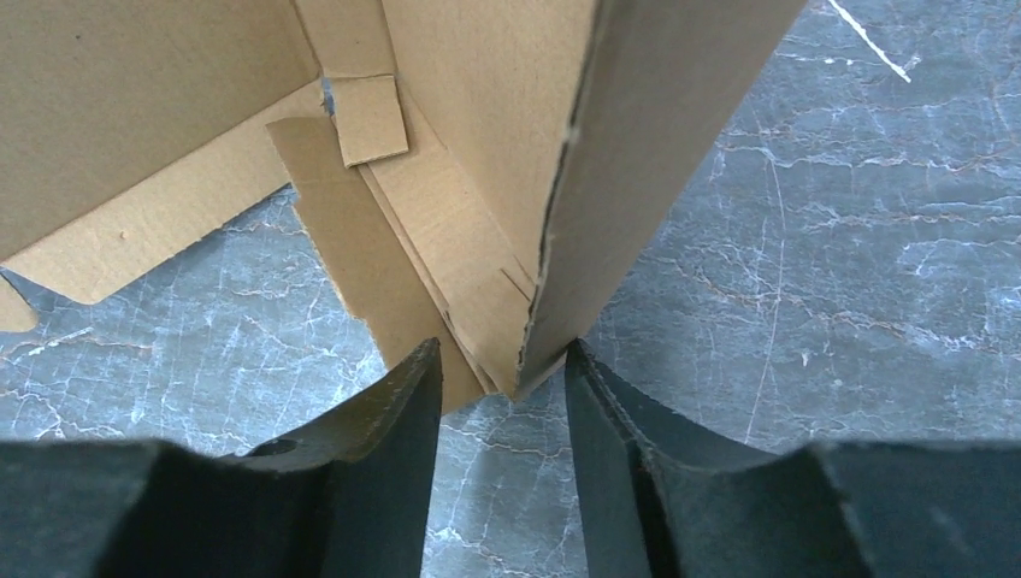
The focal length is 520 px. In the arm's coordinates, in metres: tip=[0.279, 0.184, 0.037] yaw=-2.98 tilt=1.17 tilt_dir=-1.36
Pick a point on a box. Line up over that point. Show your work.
Box: pixel (501, 234)
Where the gripper would land: (511, 361)
Gap right in the image ≈ -0.004 m
Gap up in the image ≈ 0.045 m
Image right, in the arm's axes = (cos(yaw), sin(yaw)) = (cos(-2.98), sin(-2.98)) = (-0.987, -0.161)
Image up, in the arm's axes = (-sin(yaw), cos(yaw)) = (0.161, -0.987)
Move = gap right * image right + gap up * image up = -0.004 * (-0.987, -0.161) + 0.045 * (0.161, -0.987) = (0.011, -0.044) m
Target = tip + move = (0.279, 0.184) + (0.011, -0.044) = (0.290, 0.140) m
Distance to move = sqrt(0.011^2 + (-0.044)^2) = 0.045 m
Lined up before the move (within 0.02 m)? 0.045 >= 0.02, so no
